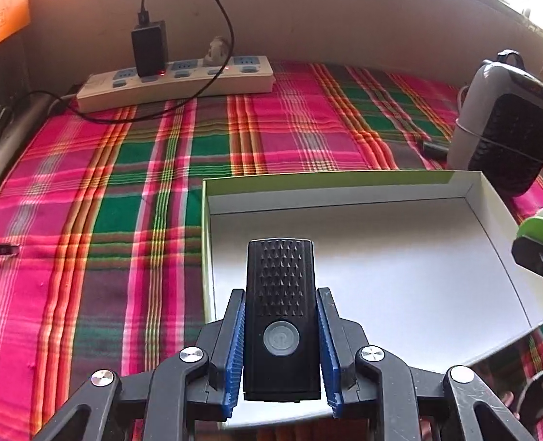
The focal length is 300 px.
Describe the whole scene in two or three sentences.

A black gripper holds a dark, rectangular object with a textured top and a round grey button over a white box with a green edge. The box sits on a brightly coloured plaid cloth in pink, green, and yellow. Behind it are a power strip with a black plug and cable, and a grey and black device stands to the right.

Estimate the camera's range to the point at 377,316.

~0.171 metres

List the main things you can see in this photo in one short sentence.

I can see a gripper, a black object with a round grey button, a white box, a power strip with a black plug, a grey and black device, and a striped cloth.

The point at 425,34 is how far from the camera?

~0.395 metres

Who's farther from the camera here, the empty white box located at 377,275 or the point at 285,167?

the point at 285,167

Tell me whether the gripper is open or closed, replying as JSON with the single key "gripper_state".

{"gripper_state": "closed"}

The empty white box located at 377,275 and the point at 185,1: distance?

~0.425 metres

